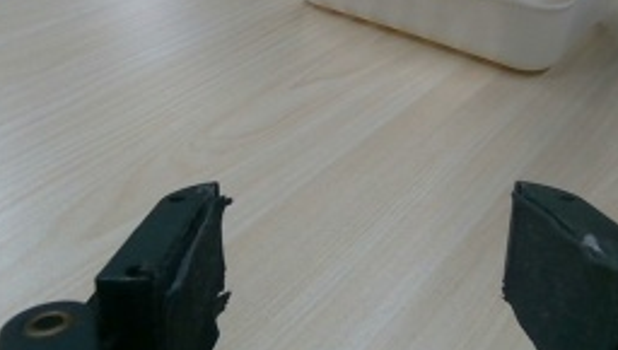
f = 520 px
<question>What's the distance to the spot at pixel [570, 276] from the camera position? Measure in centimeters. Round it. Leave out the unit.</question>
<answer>8</answer>
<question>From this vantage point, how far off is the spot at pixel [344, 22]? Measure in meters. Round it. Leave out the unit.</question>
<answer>0.42</answer>
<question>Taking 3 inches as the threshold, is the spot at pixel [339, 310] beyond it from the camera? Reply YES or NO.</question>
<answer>YES</answer>
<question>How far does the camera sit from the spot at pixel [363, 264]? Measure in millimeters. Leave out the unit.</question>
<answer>228</answer>
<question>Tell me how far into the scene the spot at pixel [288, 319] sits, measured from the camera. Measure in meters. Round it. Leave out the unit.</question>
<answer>0.21</answer>
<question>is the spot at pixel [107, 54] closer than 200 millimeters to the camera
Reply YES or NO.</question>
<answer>NO</answer>
